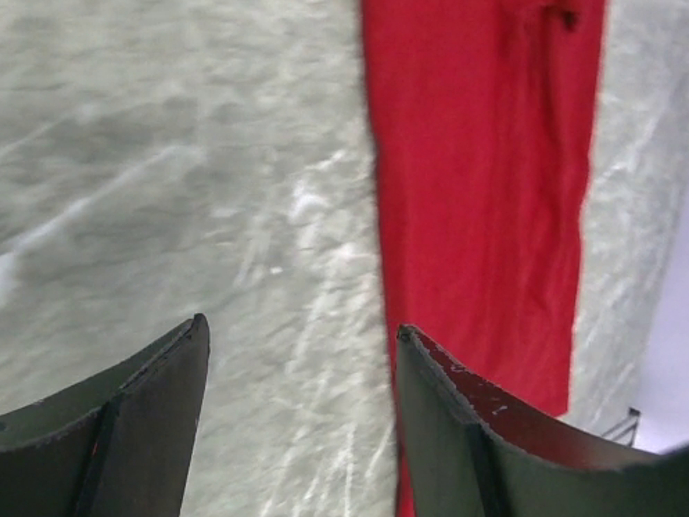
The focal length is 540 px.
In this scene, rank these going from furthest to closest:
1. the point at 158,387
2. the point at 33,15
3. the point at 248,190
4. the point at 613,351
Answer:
the point at 613,351 > the point at 248,190 > the point at 33,15 > the point at 158,387

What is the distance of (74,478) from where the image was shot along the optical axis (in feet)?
0.230

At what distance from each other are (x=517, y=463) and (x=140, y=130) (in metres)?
0.189

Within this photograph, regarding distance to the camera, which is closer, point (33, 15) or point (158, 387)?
point (158, 387)

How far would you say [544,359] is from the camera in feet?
1.597

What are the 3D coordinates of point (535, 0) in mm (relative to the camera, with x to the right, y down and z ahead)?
(114, -154, 330)

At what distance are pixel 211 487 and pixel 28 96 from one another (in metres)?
0.199

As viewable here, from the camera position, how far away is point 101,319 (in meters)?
0.212

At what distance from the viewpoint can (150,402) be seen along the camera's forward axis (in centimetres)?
10.0

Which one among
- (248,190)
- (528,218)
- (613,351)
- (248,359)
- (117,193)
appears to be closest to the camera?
(117,193)

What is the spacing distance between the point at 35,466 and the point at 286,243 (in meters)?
0.208

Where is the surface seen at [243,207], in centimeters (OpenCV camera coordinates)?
(-4.6, -2.3, 24.4)

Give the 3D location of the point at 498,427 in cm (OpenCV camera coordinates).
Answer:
(2.2, 2.5, 7.9)

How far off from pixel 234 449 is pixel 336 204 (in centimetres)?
13.7

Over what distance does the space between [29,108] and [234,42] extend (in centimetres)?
8.5

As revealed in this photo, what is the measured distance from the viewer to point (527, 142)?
0.377 metres

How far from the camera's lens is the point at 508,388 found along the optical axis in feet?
1.479

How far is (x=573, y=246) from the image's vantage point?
46.2 centimetres

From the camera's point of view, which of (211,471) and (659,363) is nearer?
(211,471)

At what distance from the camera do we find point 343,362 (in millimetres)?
315

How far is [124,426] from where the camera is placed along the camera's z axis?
0.087m

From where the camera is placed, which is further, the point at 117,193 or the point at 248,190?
the point at 248,190

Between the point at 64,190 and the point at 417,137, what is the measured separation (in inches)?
7.11
